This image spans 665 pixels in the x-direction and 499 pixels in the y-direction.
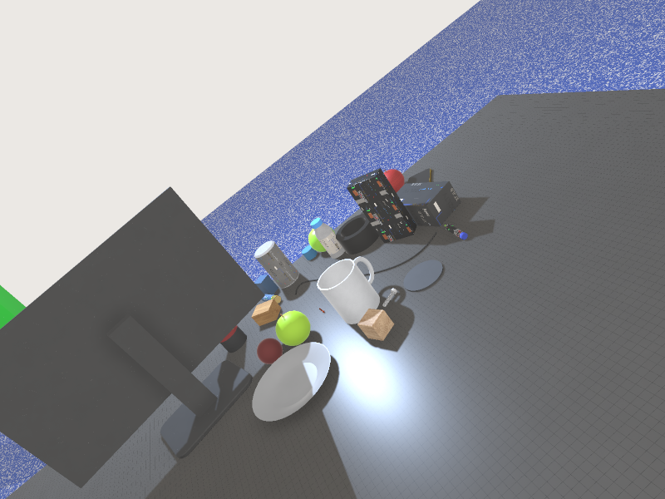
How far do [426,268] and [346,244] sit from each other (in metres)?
0.285

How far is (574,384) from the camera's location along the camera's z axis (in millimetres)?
634

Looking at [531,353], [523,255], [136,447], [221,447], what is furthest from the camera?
[136,447]

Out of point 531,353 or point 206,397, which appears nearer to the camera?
point 531,353

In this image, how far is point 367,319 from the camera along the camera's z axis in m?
0.932

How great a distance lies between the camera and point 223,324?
3.651ft

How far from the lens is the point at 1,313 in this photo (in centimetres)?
227.1

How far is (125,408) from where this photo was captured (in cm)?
100.7

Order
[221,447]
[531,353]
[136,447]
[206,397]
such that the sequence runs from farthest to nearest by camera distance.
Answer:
[136,447] > [206,397] > [221,447] > [531,353]

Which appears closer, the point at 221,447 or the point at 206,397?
the point at 221,447

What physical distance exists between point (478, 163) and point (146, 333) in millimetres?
881

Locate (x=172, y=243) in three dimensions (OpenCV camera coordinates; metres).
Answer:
(-0.338, -0.013, 1.040)

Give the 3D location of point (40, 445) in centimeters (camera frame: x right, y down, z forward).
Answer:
(-55.0, 36.8, 92.6)

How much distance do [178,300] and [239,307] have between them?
14.3 cm

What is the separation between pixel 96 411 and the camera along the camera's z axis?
0.977 meters

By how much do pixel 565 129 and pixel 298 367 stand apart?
809 mm

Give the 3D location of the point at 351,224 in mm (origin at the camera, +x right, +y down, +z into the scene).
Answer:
(50, -65, 1313)

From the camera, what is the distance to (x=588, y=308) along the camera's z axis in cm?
71.2

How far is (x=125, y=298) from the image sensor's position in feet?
3.263

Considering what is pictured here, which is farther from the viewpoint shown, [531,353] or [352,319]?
[352,319]

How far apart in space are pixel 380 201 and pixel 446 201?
0.498 ft

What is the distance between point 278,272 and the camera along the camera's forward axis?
131.1cm

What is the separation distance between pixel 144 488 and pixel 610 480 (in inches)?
34.08
